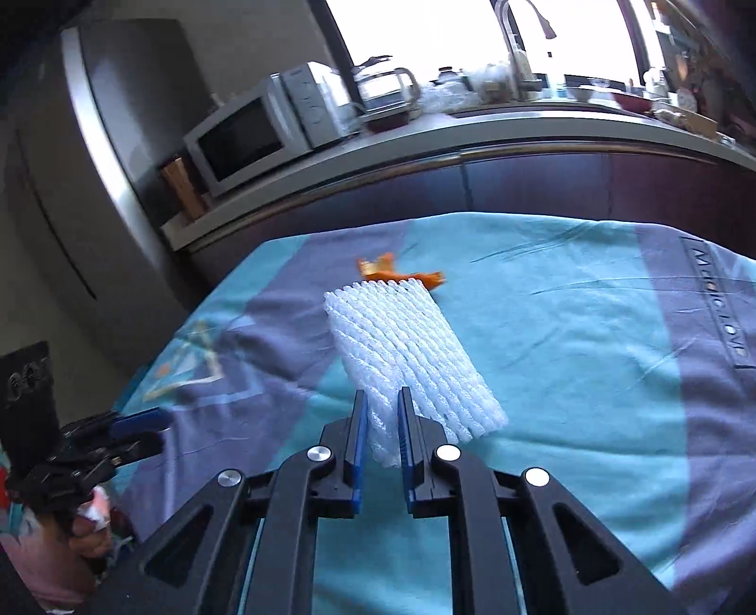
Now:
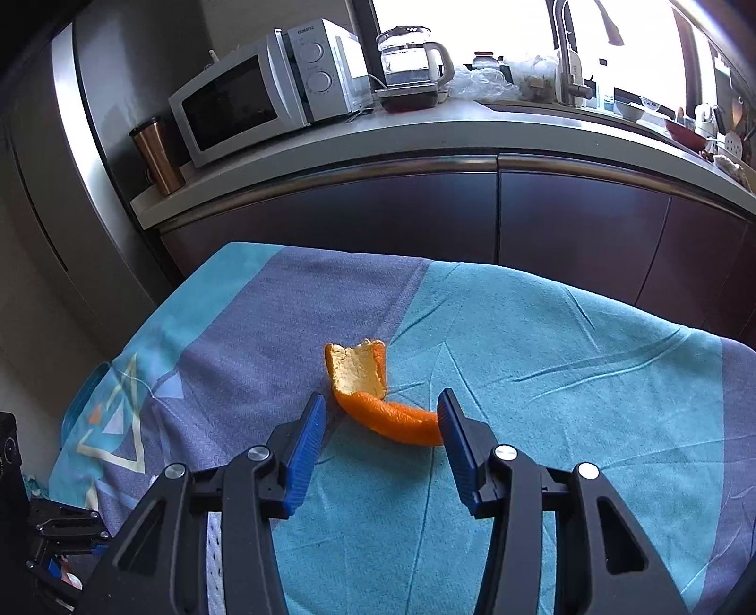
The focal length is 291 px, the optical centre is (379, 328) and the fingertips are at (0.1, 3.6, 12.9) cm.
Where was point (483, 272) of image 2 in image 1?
[448, 216]
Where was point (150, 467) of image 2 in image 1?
[229, 371]
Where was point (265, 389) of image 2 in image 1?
[318, 300]
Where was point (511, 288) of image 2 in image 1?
[466, 221]
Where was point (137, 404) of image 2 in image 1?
[210, 342]
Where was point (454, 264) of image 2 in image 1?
[430, 217]
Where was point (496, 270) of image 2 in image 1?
[457, 214]
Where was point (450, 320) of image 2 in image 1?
[429, 243]
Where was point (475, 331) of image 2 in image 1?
[445, 245]
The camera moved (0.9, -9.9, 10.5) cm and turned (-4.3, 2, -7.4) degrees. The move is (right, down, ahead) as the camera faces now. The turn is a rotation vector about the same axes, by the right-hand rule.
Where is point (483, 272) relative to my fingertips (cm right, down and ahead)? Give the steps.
Same point in image 1: (448, 216)
Lens distortion: too large to triangulate
Depth ≈ 19.8 cm
Right of the camera ≈ 7.4 cm
Down from the camera ≈ -4.0 cm
Offset = (right, down, depth) − fingertips = (7.4, -4.0, 19.8) − (0.1, 3.6, 12.9) = (7.3, -7.6, 6.9) cm
Would the fingertips close on that exact spot? no
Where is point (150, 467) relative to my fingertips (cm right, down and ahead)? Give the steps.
Same point in image 1: (229, 371)
Lens distortion: too large to triangulate
Depth ≈ 14.7 cm
Right of the camera ≈ -17.2 cm
Down from the camera ≈ 10.4 cm
Offset = (right, down, depth) − fingertips = (-17.2, 10.4, 14.7) − (0.1, 3.6, 12.9) = (-17.3, 6.8, 1.8) cm
Would the fingertips close on that exact spot? no
